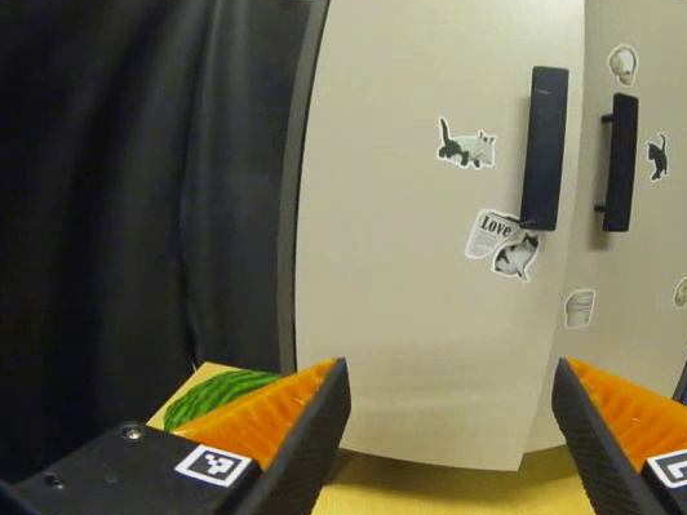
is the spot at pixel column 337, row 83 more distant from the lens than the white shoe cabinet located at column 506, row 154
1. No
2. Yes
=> 2
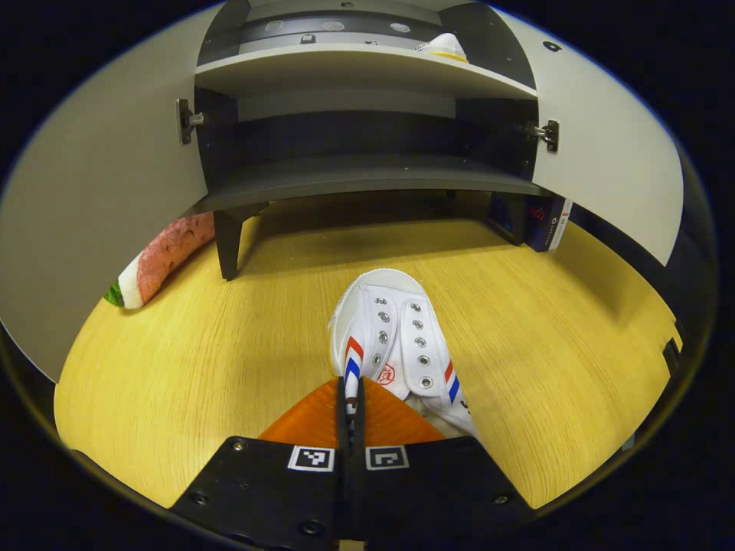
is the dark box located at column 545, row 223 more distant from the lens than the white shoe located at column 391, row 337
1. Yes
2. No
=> 1
